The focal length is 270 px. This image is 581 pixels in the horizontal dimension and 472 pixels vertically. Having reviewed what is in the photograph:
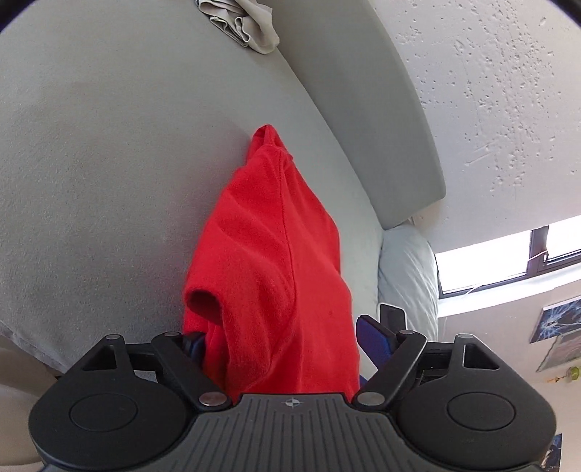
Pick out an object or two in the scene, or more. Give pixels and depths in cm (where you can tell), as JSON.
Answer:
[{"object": "pale pillow", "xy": [406, 261], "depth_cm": 68.7}, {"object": "red garment", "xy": [269, 247]}, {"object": "grey sofa seat", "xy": [109, 163], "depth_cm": 10.6}]

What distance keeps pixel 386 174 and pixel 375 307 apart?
14.05 inches

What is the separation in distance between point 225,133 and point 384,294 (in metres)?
0.509

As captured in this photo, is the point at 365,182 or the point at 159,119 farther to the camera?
the point at 365,182

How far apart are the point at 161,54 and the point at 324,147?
14.07 inches

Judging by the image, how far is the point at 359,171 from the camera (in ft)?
2.117

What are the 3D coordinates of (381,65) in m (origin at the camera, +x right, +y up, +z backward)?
(0.204, 0.445, -0.494)

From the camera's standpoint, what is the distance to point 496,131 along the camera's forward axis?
1.993 ft

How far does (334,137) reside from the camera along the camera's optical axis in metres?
0.555

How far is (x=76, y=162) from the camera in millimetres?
89

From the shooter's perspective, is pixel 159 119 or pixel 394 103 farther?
pixel 394 103

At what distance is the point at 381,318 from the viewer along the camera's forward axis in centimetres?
53.6

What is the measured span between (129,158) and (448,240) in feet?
3.626

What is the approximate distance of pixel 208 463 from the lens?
0.039 metres

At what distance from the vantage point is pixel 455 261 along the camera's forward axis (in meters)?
1.185

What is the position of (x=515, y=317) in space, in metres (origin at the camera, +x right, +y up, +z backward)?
(1.345, -0.380, -1.194)

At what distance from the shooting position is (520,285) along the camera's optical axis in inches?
44.35

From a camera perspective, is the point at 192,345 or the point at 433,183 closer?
the point at 192,345
